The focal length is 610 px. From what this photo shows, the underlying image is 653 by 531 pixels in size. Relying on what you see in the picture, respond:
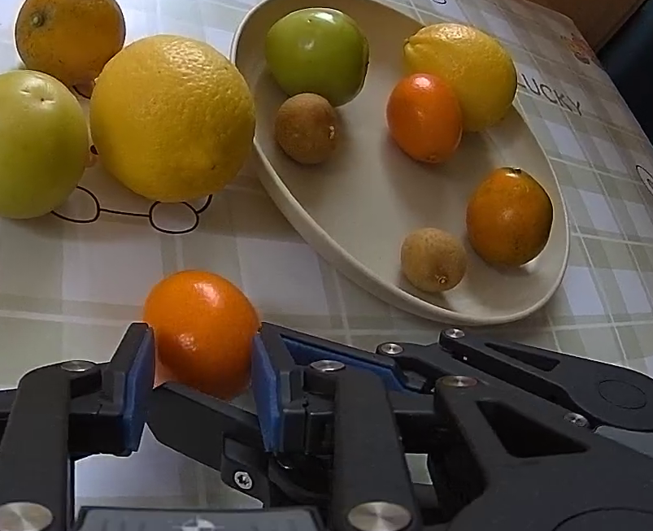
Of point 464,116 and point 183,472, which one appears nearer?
point 183,472

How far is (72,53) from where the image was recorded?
0.617 feet

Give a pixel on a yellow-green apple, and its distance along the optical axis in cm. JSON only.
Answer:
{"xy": [19, 143], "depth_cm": 14.9}

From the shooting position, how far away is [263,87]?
9.92 inches

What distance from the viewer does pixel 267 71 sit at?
257mm

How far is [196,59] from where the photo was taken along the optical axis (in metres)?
0.18

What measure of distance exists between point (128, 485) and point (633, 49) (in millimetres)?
671

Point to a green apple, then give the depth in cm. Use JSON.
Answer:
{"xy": [315, 55], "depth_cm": 24.0}

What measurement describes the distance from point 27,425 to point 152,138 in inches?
4.43

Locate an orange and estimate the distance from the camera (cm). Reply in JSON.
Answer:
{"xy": [70, 29], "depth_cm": 18.3}

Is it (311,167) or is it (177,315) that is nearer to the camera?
(177,315)

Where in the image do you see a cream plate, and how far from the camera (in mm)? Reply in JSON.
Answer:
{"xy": [342, 200], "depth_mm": 249}

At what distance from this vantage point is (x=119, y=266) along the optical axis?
0.610ft

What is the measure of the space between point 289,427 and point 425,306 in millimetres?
126

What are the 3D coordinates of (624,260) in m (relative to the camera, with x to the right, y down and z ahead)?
(0.195, 0.002, 0.366)

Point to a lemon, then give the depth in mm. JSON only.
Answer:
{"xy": [460, 76], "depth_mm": 285}

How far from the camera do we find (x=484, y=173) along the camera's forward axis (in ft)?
1.02

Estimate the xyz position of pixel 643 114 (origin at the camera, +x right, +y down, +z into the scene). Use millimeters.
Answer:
(364, -154, 609)

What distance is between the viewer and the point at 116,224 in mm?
193

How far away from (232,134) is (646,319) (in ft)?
0.96

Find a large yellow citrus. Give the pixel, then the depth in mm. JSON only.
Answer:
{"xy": [173, 128], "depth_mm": 171}

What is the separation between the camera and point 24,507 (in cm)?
6.1
